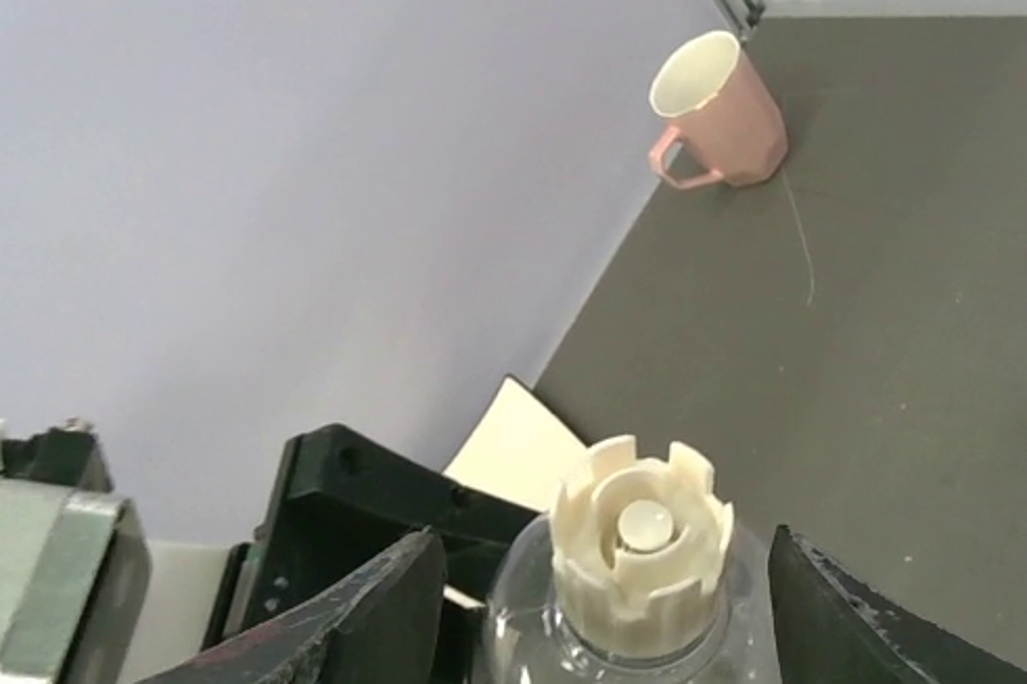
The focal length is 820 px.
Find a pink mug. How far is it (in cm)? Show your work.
Position in the image: (708, 90)
Edges: (710, 33), (720, 181)
Apparent size = sqrt((720 - 710)^2 + (181 - 33)^2) = 148 px
Real size: about 11.7 cm
Depth = focal length * real size / apparent size = 820 * 11.7 / 148 = 64.8 cm
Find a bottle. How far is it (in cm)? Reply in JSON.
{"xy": [630, 645], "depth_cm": 15.3}
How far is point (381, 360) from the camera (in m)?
0.74
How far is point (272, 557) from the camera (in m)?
0.20
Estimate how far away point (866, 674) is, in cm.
9.3
